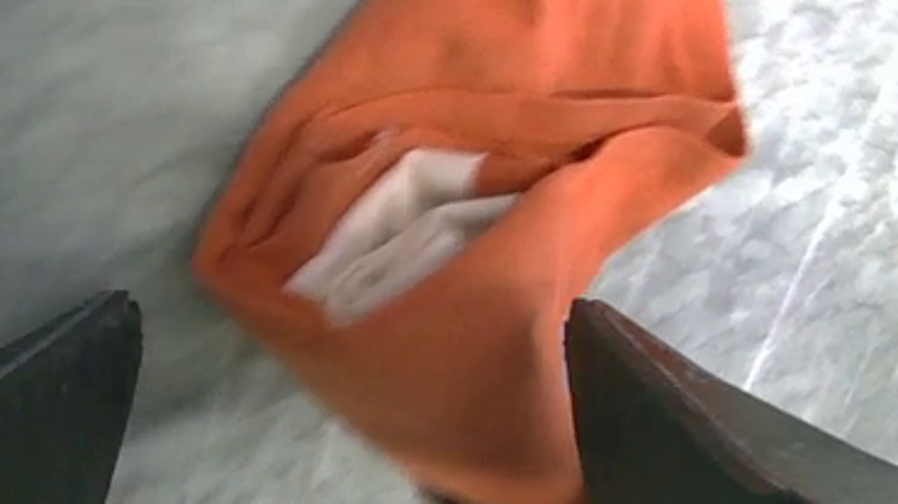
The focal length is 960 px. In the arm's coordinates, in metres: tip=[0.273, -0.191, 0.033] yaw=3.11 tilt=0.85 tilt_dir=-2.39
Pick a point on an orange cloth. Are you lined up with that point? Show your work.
Orange cloth: pixel (541, 32)
Going straight down, the gripper lands at: (281, 279)
Error right in the image ≈ 0.052 m
Error up in the image ≈ 0.039 m
Image right, in the arm's axes = (cos(yaw), sin(yaw)) = (cos(3.11), sin(3.11)) = (-1.000, 0.032)
Image up, in the arm's axes = (-sin(yaw), cos(yaw)) = (-0.032, -1.000)
Move = error right × image right + error up × image up = 0.052 × (-1.000, 0.032) + 0.039 × (-0.032, -1.000) = (-0.053, -0.037) m
Target = tip + move = (0.273, -0.191) + (-0.053, -0.037) = (0.220, -0.228) m
Length of the move = √((-0.053)² + (-0.037)²) = 0.065 m
Lined up (within 0.02 m)? 0.065 ≥ 0.02, so no
